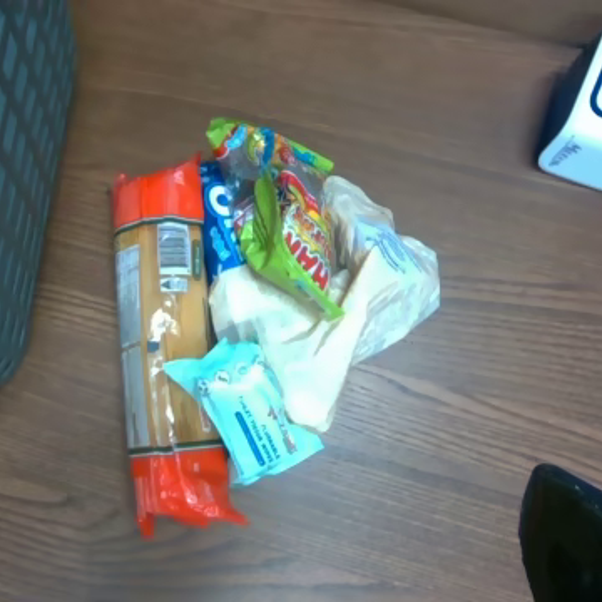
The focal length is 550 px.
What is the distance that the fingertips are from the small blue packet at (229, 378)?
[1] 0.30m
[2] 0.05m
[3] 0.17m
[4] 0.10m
1
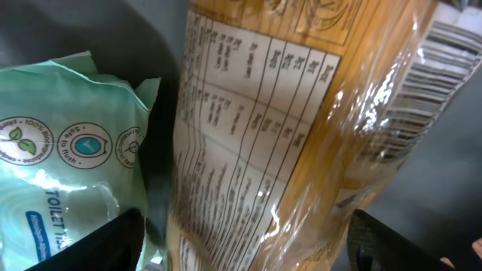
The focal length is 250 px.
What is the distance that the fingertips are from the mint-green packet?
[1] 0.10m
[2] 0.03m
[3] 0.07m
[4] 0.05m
3
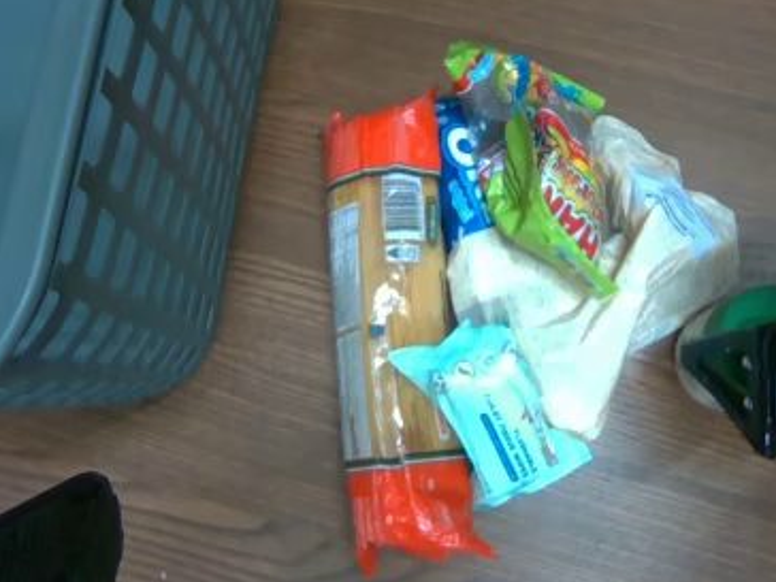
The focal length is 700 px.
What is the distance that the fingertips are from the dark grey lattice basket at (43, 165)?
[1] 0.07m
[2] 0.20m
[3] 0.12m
2
